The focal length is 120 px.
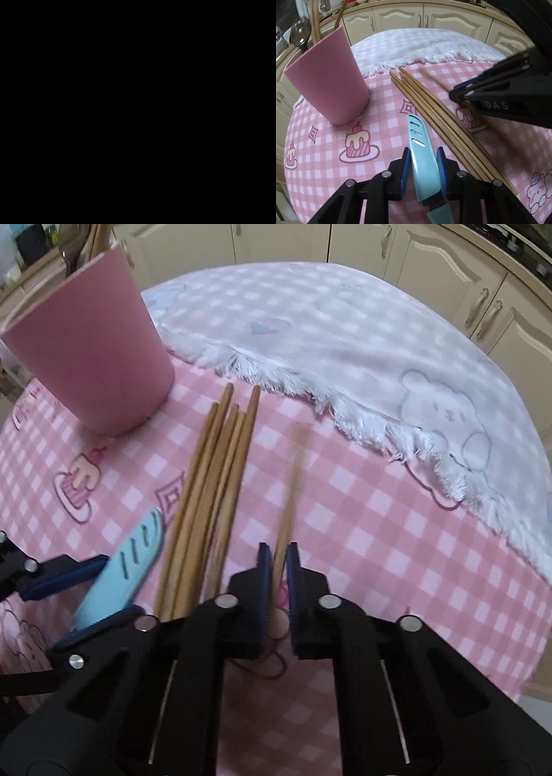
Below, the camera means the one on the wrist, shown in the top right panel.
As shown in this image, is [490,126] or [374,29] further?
[374,29]

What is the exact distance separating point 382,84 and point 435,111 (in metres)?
0.093

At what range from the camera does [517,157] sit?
10.8 centimetres

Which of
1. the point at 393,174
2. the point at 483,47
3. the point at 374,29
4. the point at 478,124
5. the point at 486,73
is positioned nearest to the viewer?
the point at 393,174

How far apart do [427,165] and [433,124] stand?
1.90 inches

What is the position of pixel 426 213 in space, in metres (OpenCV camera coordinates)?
(0.010, 0.099, 0.089)

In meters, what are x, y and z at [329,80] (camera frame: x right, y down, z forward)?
(-0.082, -0.032, 0.094)

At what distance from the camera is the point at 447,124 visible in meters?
0.135

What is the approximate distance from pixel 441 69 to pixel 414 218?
0.696 feet

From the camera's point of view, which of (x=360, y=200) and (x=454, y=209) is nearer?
(x=360, y=200)

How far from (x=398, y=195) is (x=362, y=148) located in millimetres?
85

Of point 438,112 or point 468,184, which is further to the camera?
point 438,112

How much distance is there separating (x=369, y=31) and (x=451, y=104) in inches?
41.65

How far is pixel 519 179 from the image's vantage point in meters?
0.092

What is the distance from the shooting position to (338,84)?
105mm

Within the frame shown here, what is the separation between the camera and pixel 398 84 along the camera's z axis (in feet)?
0.575

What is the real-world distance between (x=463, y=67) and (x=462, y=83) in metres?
0.081

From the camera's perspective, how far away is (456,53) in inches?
8.16

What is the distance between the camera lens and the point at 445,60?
0.206m

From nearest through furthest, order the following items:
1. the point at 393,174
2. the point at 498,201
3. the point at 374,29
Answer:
the point at 498,201 < the point at 393,174 < the point at 374,29

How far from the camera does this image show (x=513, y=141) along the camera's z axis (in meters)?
0.120

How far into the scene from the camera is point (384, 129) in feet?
0.466

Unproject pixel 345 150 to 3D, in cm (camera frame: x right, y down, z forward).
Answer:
(-8.6, 4.6, 12.8)
